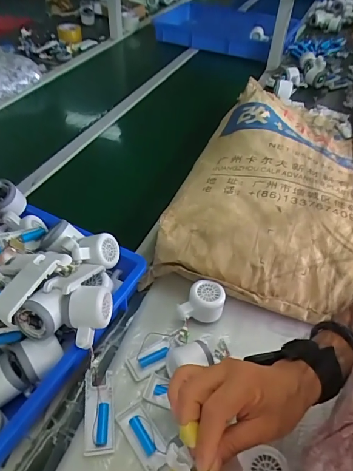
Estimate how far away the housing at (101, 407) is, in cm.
50.0
